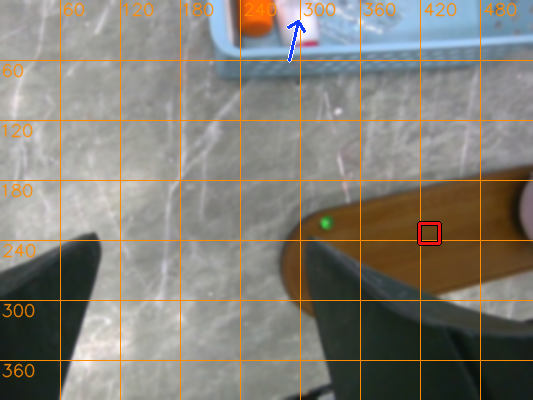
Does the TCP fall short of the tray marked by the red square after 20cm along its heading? No.
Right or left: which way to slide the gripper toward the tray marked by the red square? Easy: right.
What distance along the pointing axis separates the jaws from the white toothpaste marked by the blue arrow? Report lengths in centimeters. Roughly 22.6cm.
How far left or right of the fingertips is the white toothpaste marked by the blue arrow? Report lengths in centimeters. Maybe 7.4cm to the right.
